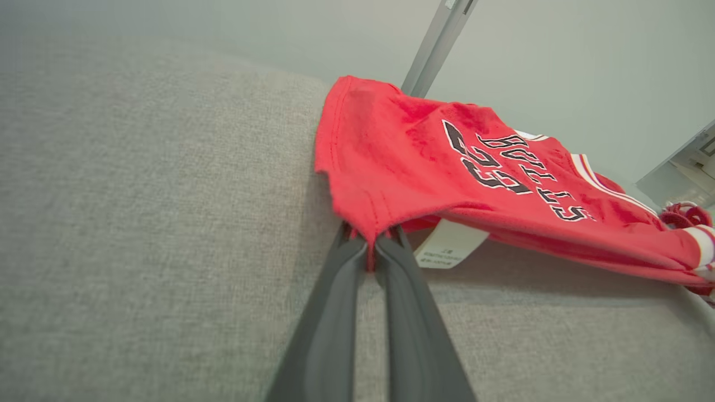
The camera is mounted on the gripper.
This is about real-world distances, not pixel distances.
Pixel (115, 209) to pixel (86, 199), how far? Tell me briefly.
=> The Euclidean distance from pixel (115, 209) to pixel (86, 199) measures 0.6 inches.
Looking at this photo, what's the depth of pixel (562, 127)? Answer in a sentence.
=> As far as I can tell, pixel (562, 127) is 31.2 inches from the camera.
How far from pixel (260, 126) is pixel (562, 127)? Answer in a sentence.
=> The segment joining pixel (562, 127) and pixel (260, 126) has a length of 36.0 inches.
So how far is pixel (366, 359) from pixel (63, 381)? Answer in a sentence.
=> The segment joining pixel (366, 359) and pixel (63, 381) has a length of 4.3 inches.
